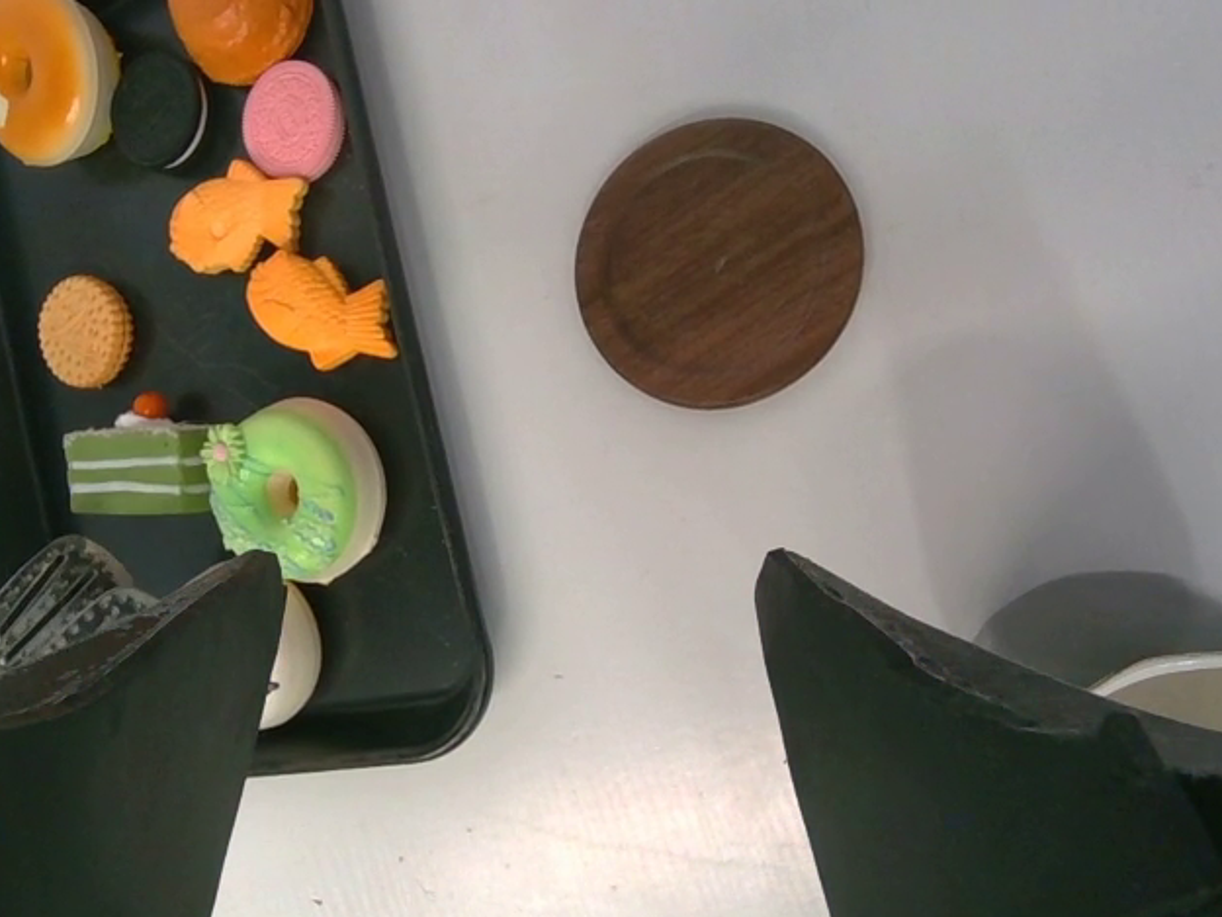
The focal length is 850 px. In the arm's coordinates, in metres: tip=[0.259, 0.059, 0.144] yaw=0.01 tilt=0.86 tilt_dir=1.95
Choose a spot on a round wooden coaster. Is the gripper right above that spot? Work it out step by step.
Round wooden coaster: pixel (720, 235)
Spot straight below the gripper: (683, 481)
Offset right in the picture ≈ 0.011 m
Offset up in the picture ≈ 0.077 m
Picture right, in the arm's axes = (cos(yaw), sin(yaw)) = (cos(0.01), sin(0.01)) = (1.000, 0.010)
Picture up, in the arm's axes = (-sin(yaw), cos(yaw)) = (-0.010, 1.000)
Move = offset right * picture right + offset up * picture up = 0.011 * (1.000, 0.010) + 0.077 * (-0.010, 1.000) = (0.010, 0.077) m
New position = tip + move = (0.259, 0.059) + (0.010, 0.077) = (0.269, 0.136) m
Length of the move = sqrt(0.010^2 + 0.077^2) = 0.078 m
Lined up (within 0.02 m)? 0.078 >= 0.02, so no
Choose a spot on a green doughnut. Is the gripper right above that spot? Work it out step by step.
Green doughnut: pixel (294, 470)
Spot straight below the gripper: (683, 481)
Offset right in the picture ≈ -0.132 m
Offset up in the picture ≈ 0.000 m
Picture right, in the arm's axes = (cos(yaw), sin(yaw)) = (cos(0.01), sin(0.01)) = (1.000, 0.010)
Picture up, in the arm's axes = (-sin(yaw), cos(yaw)) = (-0.010, 1.000)
Move = offset right * picture right + offset up * picture up = -0.132 * (1.000, 0.010) + 0.000 * (-0.010, 1.000) = (-0.132, -0.001) m
New position = tip + move = (0.259, 0.059) + (-0.132, -0.001) = (0.127, 0.058) m
Length of the move = sqrt((-0.132)^2 + (-0.001)^2) = 0.132 m
Lined up (within 0.02 m)? 0.132 >= 0.02, so no
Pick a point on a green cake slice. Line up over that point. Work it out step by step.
Green cake slice: pixel (133, 464)
Spot straight below the gripper: (683, 481)
Offset right in the picture ≈ -0.208 m
Offset up in the picture ≈ -0.001 m
Picture right, in the arm's axes = (cos(yaw), sin(yaw)) = (cos(0.01), sin(0.01)) = (1.000, 0.010)
Picture up, in the arm's axes = (-sin(yaw), cos(yaw)) = (-0.010, 1.000)
Move = offset right * picture right + offset up * picture up = -0.208 * (1.000, 0.010) + (-0.001) * (-0.010, 1.000) = (-0.208, -0.003) m
New position = tip + move = (0.259, 0.059) + (-0.208, -0.003) = (0.051, 0.056) m
Length of the move = sqrt((-0.208)^2 + (-0.003)^2) = 0.208 m
Lined up before the move (within 0.02 m)? 0.208 >= 0.02, so no
